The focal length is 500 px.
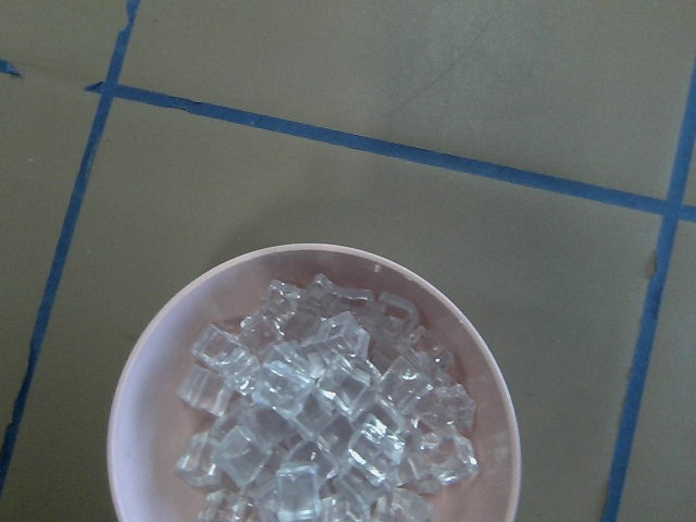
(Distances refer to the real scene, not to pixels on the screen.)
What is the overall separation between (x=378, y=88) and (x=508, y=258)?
14.9 cm

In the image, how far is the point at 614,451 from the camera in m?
0.323

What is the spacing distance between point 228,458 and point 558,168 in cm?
27.7

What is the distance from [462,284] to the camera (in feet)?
1.115

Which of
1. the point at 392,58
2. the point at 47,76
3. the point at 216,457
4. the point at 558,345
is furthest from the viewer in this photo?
the point at 47,76

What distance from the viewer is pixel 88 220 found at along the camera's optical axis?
37.0 centimetres

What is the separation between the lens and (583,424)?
0.326 m

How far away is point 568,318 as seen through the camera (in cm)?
33.2

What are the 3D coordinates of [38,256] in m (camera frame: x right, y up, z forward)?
(-0.230, 0.002, 0.372)

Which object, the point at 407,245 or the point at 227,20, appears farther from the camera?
the point at 227,20

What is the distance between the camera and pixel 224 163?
363mm

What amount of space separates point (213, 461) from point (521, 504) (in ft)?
0.648

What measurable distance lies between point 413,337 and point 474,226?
0.325 feet

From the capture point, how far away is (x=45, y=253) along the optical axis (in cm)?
37.1

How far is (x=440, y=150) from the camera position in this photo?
349 mm

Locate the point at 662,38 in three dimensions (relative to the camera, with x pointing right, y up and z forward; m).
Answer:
(0.213, 0.150, 0.340)

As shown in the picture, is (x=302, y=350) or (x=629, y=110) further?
(x=629, y=110)

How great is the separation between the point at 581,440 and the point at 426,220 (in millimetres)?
175

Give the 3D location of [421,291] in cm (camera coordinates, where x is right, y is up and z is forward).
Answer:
(3.6, -1.7, 25.4)

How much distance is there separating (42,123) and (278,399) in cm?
28.2

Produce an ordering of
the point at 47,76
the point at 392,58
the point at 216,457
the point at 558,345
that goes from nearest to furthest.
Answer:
the point at 216,457 → the point at 558,345 → the point at 392,58 → the point at 47,76

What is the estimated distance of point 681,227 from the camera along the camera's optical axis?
0.329m

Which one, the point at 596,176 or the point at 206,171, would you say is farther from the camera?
the point at 206,171
